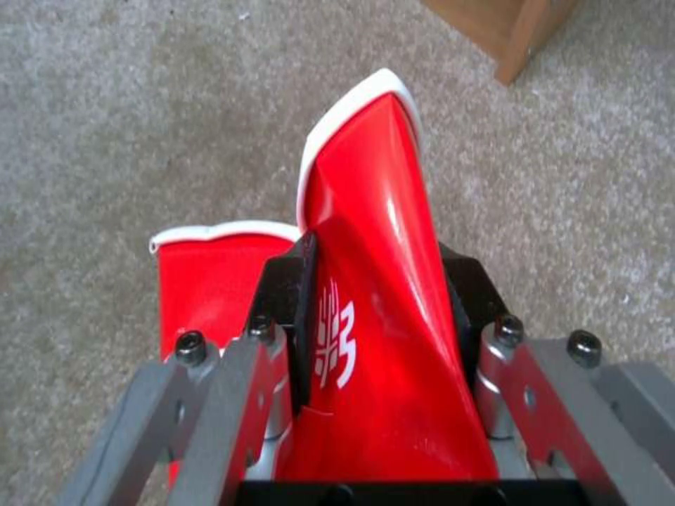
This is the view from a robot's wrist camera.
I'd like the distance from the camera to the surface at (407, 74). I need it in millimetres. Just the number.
276
